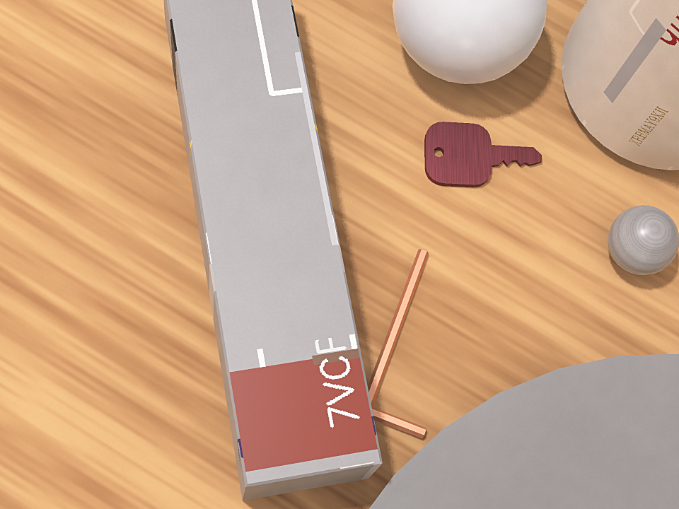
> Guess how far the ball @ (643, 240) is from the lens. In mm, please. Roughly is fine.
approximately 434 mm
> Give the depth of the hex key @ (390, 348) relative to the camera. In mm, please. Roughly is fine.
approximately 433 mm
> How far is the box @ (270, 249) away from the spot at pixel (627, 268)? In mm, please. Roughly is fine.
approximately 134 mm
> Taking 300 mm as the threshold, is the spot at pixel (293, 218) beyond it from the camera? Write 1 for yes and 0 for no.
1
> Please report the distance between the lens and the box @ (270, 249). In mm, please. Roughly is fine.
approximately 404 mm
